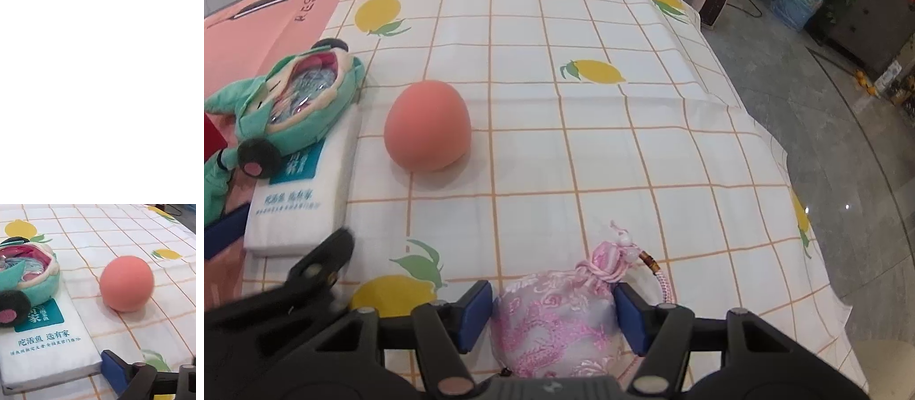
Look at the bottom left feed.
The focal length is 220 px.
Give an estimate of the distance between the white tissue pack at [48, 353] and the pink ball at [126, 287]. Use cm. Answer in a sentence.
The white tissue pack at [48, 353] and the pink ball at [126, 287] are 8.5 centimeters apart.
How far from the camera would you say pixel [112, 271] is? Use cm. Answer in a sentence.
Seen from the camera, pixel [112, 271] lies at a depth of 18.6 centimeters.
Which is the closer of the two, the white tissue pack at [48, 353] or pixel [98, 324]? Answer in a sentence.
Out of the white tissue pack at [48, 353] and pixel [98, 324], closest to the camera is the white tissue pack at [48, 353].
